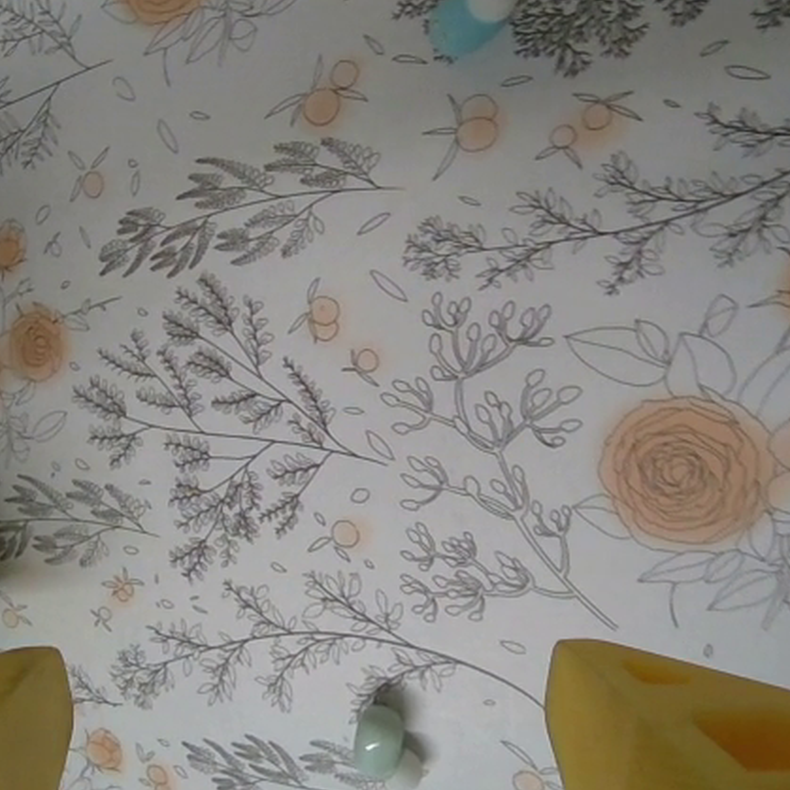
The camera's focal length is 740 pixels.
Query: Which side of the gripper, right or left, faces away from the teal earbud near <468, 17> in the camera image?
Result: Left.
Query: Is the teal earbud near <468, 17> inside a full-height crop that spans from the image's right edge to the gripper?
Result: Yes.
